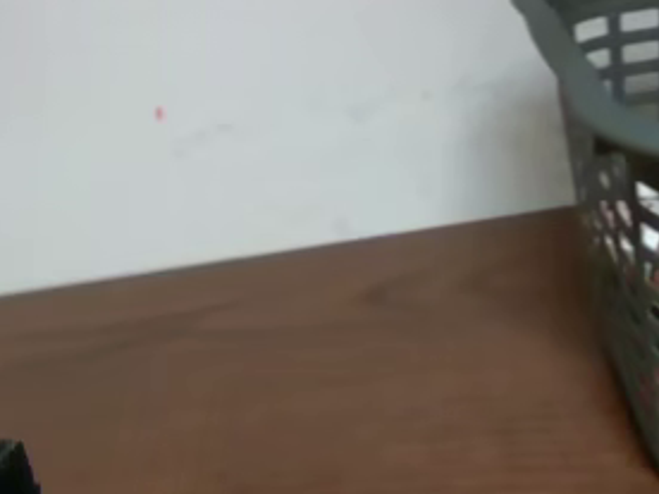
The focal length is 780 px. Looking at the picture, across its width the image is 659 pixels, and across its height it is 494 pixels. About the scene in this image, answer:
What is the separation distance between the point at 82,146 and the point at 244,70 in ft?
0.568

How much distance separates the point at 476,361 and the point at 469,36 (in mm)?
284

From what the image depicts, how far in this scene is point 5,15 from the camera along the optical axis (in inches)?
26.86

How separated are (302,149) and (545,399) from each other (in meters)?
0.328

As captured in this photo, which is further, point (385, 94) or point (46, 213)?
point (46, 213)

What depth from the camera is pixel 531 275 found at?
672 millimetres

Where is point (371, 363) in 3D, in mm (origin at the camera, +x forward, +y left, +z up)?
(623, -35, -92)

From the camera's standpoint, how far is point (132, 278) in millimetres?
806

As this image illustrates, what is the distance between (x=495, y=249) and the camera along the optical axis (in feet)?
2.355

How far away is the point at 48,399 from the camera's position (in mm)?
673

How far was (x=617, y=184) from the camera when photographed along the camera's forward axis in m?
0.365

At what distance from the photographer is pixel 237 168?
2.457 feet

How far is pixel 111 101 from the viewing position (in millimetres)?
719

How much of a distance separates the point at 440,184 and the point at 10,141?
1.328 ft

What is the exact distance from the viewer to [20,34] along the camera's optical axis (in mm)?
690

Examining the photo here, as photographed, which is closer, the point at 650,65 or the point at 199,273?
the point at 650,65

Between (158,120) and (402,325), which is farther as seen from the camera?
(158,120)

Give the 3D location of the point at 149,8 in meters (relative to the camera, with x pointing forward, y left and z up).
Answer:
(0.673, 0.153, 0.206)

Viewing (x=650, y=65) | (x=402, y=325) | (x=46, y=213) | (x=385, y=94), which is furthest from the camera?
(x=46, y=213)

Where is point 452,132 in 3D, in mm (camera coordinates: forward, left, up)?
(719, -116, 108)

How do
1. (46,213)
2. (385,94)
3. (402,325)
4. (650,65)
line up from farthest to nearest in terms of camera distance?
(46,213)
(385,94)
(402,325)
(650,65)

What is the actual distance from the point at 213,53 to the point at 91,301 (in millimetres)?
277

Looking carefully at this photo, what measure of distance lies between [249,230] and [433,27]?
0.270 m
